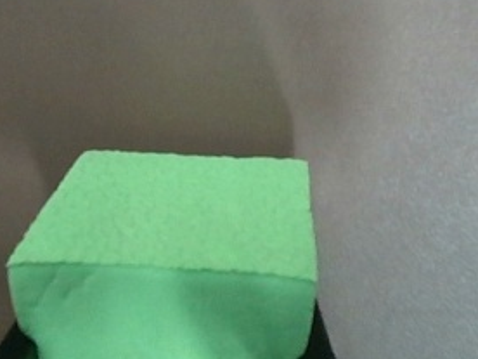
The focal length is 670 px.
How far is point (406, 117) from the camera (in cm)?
18.3
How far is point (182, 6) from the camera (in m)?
0.182
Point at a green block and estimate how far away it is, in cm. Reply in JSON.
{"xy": [163, 271], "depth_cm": 12.7}
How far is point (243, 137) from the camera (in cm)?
19.1
